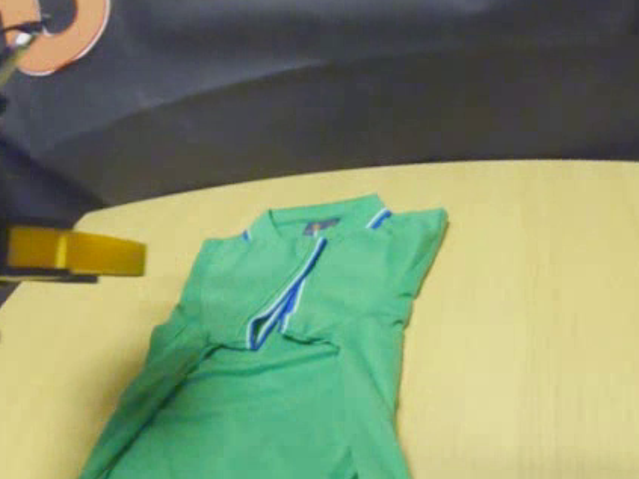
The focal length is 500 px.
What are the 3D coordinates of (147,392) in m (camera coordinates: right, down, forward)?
(-0.154, 0.139, 0.383)

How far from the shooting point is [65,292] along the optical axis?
0.653 m

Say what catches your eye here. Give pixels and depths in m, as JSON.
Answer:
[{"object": "table", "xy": [629, 398], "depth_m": 0.260}, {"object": "shirt", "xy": [251, 443], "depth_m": 0.319}]

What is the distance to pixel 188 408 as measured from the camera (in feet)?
1.201

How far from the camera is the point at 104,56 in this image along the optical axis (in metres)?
0.658

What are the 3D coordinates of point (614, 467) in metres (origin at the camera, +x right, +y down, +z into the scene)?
(0.176, 0.151, 0.221)

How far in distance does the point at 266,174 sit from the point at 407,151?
21.8cm

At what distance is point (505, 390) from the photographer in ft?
0.983

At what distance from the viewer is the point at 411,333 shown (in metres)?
0.377

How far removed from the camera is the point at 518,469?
244 mm

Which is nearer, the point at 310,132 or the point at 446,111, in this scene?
the point at 446,111

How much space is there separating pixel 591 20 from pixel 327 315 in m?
0.466

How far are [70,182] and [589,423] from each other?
3.047ft

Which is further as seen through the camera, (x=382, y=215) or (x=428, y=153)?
(x=428, y=153)

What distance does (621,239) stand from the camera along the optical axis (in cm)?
40.8

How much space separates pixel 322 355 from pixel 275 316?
2.89 inches

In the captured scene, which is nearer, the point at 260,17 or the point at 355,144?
the point at 260,17

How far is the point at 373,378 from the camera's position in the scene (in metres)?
0.334
